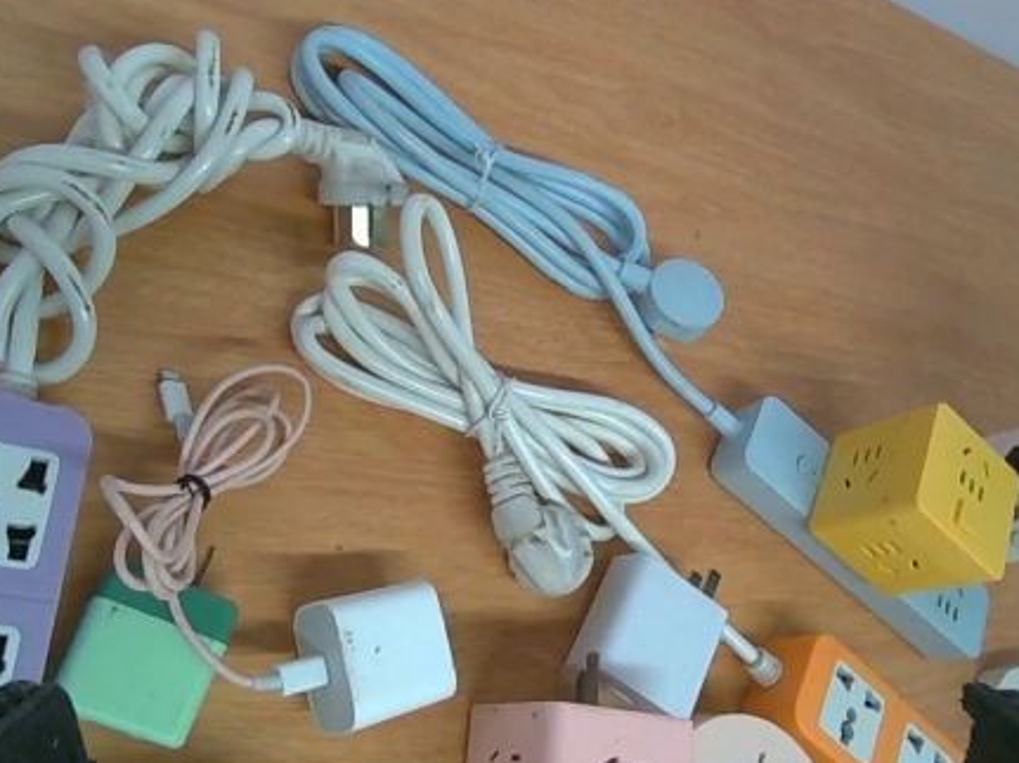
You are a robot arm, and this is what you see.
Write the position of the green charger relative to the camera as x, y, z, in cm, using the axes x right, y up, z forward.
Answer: (-10.6, -7.5, 26.2)
